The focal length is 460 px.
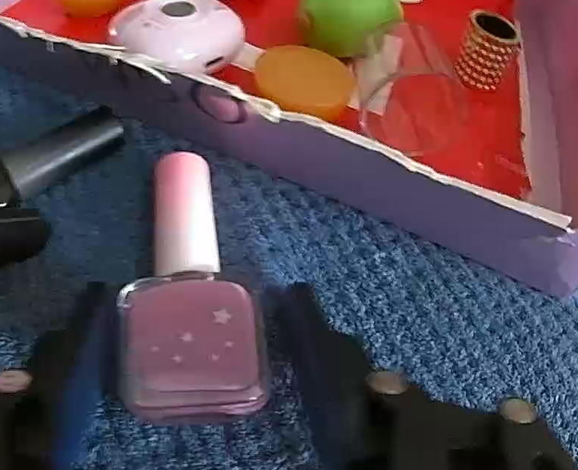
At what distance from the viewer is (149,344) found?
101mm

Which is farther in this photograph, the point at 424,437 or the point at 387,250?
the point at 387,250

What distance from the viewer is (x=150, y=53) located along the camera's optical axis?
149mm

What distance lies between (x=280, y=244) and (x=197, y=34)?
83mm

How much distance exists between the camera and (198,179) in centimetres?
13.2

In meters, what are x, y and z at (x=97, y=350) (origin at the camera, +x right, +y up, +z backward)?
(-0.040, -0.026, -0.091)

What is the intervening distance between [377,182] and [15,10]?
19.8cm

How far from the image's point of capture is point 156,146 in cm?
15.3

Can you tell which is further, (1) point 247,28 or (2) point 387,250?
(1) point 247,28

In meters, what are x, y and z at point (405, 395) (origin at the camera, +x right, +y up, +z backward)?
(0.022, -0.029, -0.079)

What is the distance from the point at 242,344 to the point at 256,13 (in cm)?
17.0

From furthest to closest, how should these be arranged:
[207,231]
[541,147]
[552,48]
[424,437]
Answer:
[552,48] > [541,147] > [207,231] > [424,437]

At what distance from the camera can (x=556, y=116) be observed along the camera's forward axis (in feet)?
0.652

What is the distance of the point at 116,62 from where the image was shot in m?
0.121

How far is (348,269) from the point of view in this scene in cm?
14.0

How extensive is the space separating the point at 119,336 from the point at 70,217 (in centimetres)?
5.2

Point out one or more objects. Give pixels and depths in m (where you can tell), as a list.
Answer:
- studded gold cylinder (489, 47): 0.178 m
- clear glass (413, 100)
- black bottle (16, 175): 0.120 m
- pink nail polish bottle (188, 334): 0.104 m

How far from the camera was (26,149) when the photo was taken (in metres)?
0.125
